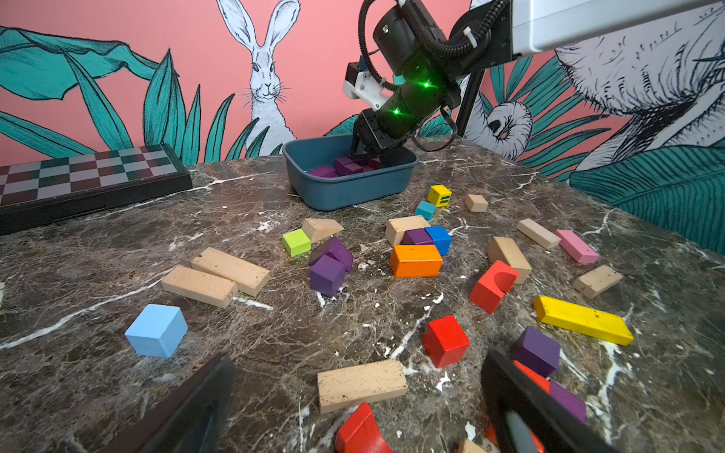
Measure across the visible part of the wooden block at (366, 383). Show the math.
Physical size ≈ 7.3 cm
Opposite edges: (319, 393), (404, 376)
Size in pixels = √((404 − 319)² + (393 − 376)²) = 87 px
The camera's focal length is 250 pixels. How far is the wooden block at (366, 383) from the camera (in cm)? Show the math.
Distance from the camera = focal length × physical size ÷ size in pixels = 250 × 7.3 ÷ 87 = 21.0 cm
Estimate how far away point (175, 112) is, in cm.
48.7
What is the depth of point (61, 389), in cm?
19.8
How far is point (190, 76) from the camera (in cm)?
47.2
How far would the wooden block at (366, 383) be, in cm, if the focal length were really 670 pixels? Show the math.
Distance from the camera = focal length × physical size ÷ size in pixels = 670 × 7.3 ÷ 87 = 56.2 cm
